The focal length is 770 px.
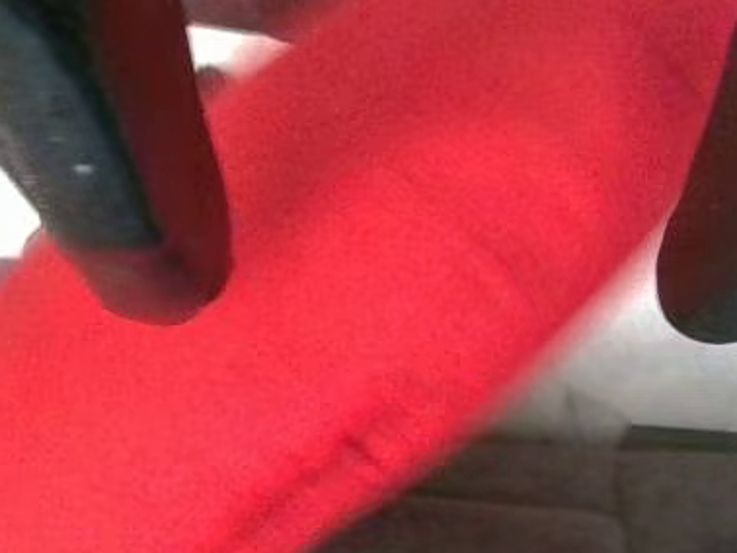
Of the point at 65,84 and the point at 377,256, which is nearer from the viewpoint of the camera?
the point at 65,84

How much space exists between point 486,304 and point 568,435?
0.782 meters

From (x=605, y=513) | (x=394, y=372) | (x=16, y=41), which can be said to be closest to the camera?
(x=16, y=41)

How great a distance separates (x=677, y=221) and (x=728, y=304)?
0.048ft

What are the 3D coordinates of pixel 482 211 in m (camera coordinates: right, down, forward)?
(0.017, -0.009, 0.114)

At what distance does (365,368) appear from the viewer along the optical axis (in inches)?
4.48

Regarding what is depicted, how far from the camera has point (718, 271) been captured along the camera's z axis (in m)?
0.087

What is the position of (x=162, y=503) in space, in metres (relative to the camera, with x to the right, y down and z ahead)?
(-0.033, 0.036, 0.120)

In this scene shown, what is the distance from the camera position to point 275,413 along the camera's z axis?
0.115 meters

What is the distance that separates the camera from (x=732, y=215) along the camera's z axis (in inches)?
3.18

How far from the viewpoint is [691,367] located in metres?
0.793

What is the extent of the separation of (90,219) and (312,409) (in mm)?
55

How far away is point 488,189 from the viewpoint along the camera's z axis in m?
0.115

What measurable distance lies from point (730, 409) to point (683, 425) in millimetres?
50

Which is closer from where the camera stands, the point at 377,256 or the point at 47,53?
the point at 47,53

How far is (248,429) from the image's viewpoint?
0.116 meters

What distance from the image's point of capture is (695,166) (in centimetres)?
9.3
